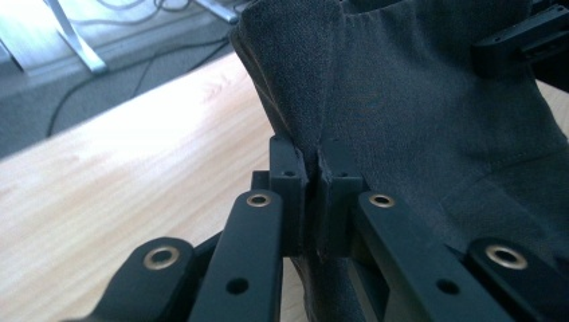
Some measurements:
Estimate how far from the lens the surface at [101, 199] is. 0.251 meters
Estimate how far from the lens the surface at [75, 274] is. 0.214 meters
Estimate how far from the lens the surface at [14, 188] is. 0.253 meters
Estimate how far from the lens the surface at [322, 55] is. 0.112 meters
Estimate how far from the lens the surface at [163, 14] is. 1.654 meters
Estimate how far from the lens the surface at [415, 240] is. 0.061 meters
